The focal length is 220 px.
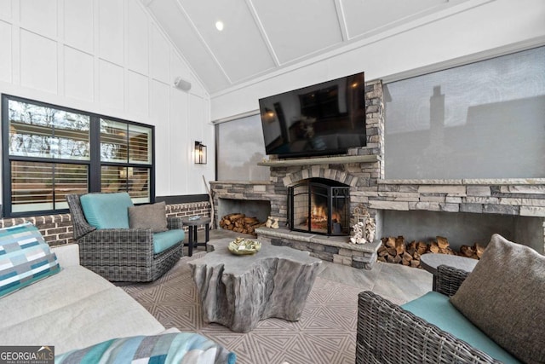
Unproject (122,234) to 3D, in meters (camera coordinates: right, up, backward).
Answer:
(-1.63, -0.56, -2.38)

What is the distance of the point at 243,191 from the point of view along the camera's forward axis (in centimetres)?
457

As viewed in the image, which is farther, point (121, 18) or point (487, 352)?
point (121, 18)

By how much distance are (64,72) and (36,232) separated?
2756 millimetres

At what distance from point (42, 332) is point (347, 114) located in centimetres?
336

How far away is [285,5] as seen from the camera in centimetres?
323

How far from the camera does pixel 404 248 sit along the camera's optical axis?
314 centimetres

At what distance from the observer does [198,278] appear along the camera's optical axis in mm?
1697

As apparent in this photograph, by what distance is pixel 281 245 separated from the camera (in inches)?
141

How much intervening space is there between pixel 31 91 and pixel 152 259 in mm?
2788

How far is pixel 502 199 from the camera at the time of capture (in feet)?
7.84

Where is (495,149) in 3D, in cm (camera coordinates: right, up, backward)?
(268, 39, -265)

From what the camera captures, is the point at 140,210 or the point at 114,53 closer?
the point at 140,210

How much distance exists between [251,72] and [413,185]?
343 cm

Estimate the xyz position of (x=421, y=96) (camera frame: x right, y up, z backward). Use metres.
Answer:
(2.06, 1.18, -3.05)

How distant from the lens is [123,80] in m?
3.78

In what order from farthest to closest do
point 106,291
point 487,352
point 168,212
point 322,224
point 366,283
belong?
1. point 168,212
2. point 322,224
3. point 366,283
4. point 106,291
5. point 487,352

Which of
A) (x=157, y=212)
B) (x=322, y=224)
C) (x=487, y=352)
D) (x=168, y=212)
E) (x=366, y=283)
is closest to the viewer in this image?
(x=487, y=352)

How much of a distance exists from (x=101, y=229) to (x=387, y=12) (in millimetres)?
4362

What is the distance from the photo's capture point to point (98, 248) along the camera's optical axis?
237 centimetres

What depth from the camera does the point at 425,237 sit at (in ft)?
10.6

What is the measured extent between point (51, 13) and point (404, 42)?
4.83m
